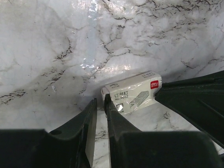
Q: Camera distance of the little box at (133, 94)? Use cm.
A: 14.8 cm
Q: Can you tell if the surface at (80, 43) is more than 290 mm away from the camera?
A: No
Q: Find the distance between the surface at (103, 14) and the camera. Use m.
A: 0.125 m
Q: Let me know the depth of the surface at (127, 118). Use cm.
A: 17.8 cm
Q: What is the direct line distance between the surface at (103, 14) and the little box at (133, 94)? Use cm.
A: 7.5 cm
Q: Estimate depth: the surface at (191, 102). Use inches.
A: 5.4 in
